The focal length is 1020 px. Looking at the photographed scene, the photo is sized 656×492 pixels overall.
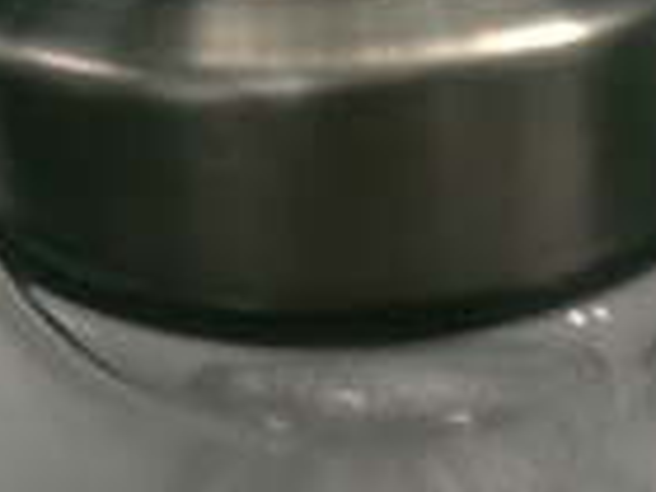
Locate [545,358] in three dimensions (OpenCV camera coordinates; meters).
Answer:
(0.035, 0.018, 0.166)

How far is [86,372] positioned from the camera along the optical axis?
6.86 inches

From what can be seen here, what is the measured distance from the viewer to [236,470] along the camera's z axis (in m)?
0.159

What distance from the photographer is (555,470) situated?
15.3 cm

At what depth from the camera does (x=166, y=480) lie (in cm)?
15.9

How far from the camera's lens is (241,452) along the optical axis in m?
0.161

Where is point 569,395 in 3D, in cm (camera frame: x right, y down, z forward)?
(3.8, 2.4, 16.2)

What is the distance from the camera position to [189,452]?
0.531ft

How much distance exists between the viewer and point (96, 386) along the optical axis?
17.2 centimetres

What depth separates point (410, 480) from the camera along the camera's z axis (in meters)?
0.155

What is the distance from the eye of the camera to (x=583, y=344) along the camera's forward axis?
168mm
